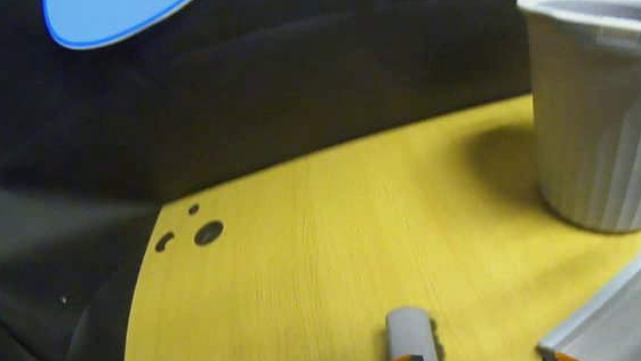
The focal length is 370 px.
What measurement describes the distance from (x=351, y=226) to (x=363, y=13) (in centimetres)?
29.7

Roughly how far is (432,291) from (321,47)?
351 mm

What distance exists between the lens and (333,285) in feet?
1.244

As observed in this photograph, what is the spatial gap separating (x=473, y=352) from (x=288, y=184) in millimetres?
384

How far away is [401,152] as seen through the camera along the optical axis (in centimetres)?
53.1

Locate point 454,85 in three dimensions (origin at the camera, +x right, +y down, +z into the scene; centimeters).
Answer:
(18.7, -16.2, 49.5)

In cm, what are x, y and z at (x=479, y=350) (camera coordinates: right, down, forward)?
(12.1, 16.6, 25.7)

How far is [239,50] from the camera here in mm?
437

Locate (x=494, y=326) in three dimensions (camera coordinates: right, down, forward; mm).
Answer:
(141, 147, 269)

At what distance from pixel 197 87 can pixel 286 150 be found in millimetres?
179

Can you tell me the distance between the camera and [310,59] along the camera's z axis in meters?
0.455

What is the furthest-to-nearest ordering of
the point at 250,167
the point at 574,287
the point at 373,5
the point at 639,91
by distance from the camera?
the point at 250,167 > the point at 373,5 > the point at 574,287 > the point at 639,91

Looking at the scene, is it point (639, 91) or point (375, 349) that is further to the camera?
point (375, 349)

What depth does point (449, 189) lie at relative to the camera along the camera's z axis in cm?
43.0

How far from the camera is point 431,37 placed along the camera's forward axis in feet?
1.437

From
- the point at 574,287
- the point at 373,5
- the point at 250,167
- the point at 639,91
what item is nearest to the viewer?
the point at 639,91

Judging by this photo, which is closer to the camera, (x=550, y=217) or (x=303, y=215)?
(x=550, y=217)

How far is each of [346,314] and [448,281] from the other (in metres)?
0.109

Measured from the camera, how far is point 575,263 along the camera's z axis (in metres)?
0.277

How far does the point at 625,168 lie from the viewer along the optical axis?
0.227 meters

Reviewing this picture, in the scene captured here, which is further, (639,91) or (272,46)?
(272,46)

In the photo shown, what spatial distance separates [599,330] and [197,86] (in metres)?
0.557

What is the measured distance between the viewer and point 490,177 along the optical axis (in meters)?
0.421
